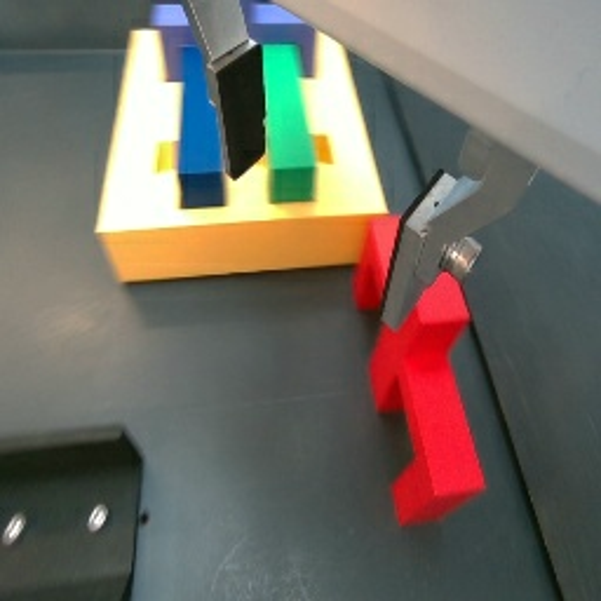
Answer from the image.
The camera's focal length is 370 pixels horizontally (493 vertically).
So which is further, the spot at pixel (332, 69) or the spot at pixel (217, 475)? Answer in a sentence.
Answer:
Checking the spot at pixel (332, 69) against the spot at pixel (217, 475), the farther from the camera turns out to be the spot at pixel (332, 69).
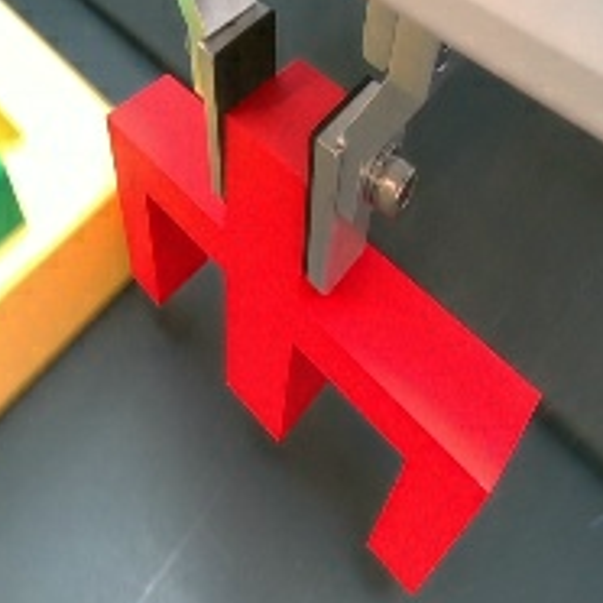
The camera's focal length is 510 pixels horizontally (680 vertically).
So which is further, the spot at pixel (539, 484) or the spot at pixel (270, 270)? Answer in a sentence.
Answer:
Checking the spot at pixel (539, 484) against the spot at pixel (270, 270), the farther from the camera turns out to be the spot at pixel (539, 484).
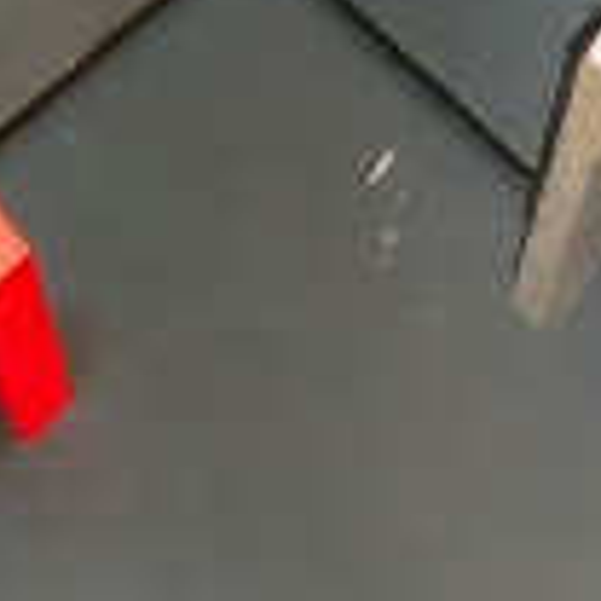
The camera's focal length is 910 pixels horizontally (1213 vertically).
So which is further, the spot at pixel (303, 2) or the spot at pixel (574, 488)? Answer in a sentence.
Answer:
Checking the spot at pixel (303, 2) against the spot at pixel (574, 488), the farther from the camera turns out to be the spot at pixel (303, 2).
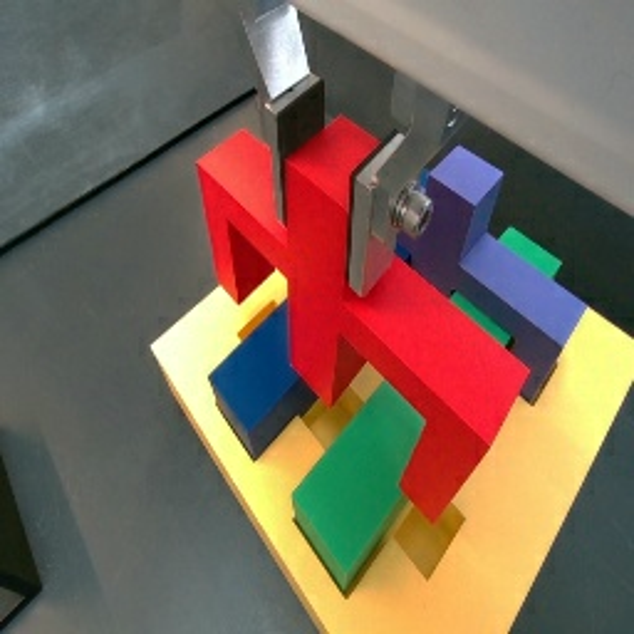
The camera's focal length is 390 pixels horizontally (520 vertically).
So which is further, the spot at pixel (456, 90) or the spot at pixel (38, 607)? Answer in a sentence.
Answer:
Checking the spot at pixel (456, 90) against the spot at pixel (38, 607), the farther from the camera turns out to be the spot at pixel (38, 607).
